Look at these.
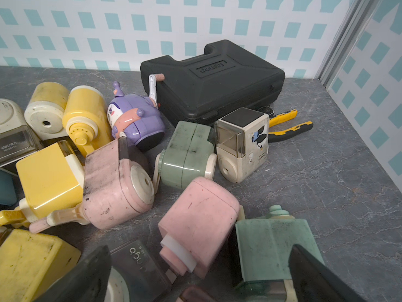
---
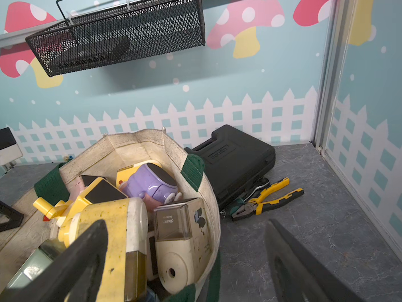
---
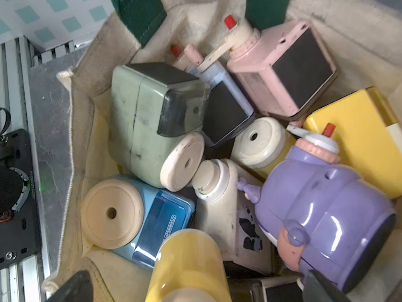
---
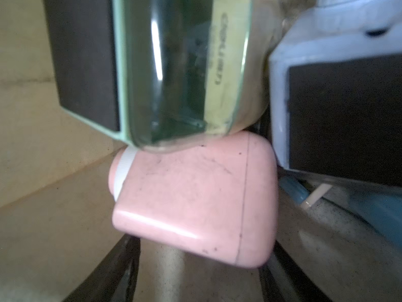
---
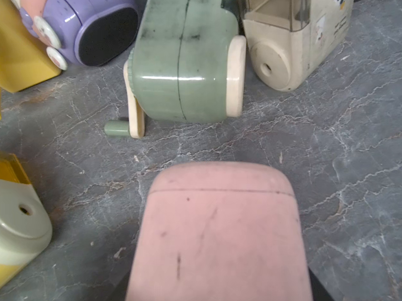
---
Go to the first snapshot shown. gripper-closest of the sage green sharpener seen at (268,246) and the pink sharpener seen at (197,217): The pink sharpener
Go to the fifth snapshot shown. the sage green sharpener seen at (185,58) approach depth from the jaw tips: 6.7 cm
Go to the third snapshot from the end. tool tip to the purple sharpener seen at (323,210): 9.3 cm
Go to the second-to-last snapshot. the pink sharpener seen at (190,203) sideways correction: 0.4 cm left
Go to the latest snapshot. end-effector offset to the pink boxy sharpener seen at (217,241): 0.2 cm left, 3.4 cm up, 1.5 cm back
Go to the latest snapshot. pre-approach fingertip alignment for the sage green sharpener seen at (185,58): 2.2 cm left, 7.5 cm up
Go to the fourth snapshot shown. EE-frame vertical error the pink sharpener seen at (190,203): 3.7 cm up
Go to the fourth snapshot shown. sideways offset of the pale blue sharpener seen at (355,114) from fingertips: 4.8 cm right
